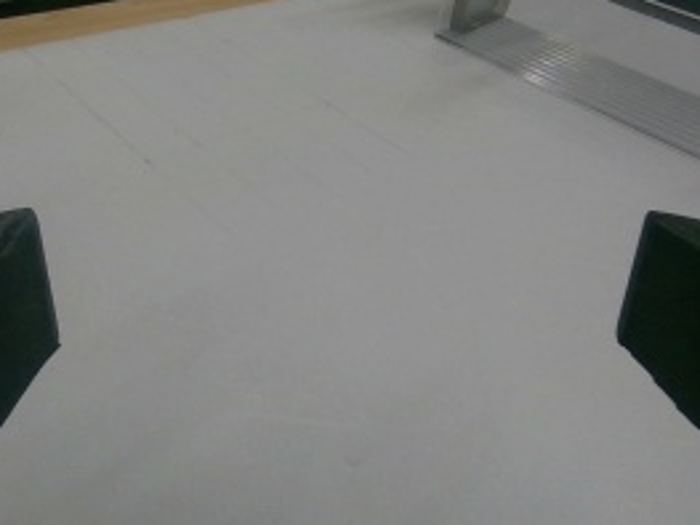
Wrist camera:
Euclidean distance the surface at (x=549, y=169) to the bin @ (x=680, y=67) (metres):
0.25
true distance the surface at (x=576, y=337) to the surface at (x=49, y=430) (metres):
0.20
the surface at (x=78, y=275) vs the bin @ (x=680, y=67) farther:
bin @ (x=680, y=67)
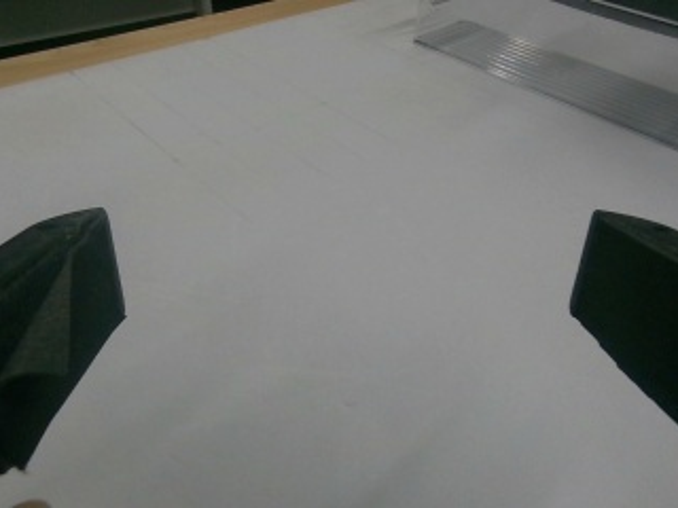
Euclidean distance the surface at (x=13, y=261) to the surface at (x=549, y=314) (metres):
0.21
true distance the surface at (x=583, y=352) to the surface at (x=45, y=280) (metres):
0.20
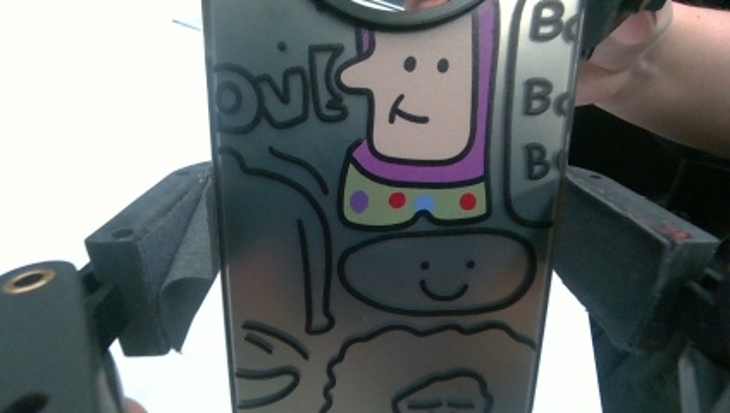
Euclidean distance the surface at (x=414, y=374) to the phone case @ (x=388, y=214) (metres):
0.04
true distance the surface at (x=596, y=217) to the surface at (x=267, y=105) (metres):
0.07
